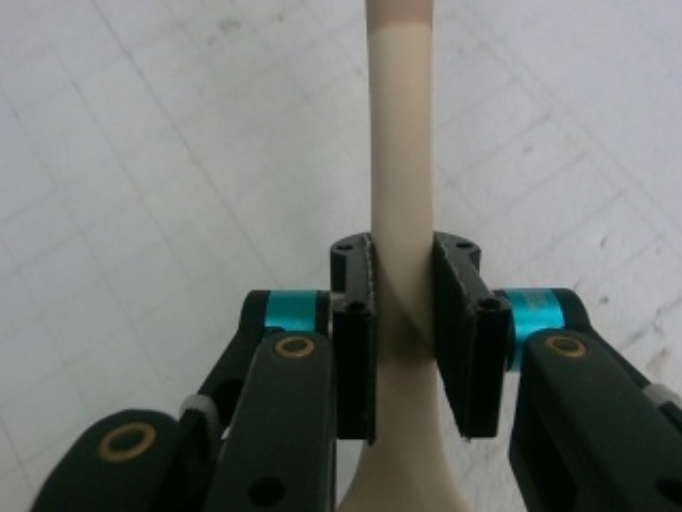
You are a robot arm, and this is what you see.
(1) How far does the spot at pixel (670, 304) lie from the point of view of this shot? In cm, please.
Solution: around 15.1 centimeters
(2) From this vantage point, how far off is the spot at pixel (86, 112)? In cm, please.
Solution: around 17.9 centimeters
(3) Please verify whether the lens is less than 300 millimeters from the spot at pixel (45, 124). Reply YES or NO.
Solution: YES
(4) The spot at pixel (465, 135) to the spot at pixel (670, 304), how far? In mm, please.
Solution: around 91 millimeters
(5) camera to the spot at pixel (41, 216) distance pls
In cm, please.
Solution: around 16.8 centimeters
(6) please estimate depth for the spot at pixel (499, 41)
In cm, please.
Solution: around 18.2 centimeters
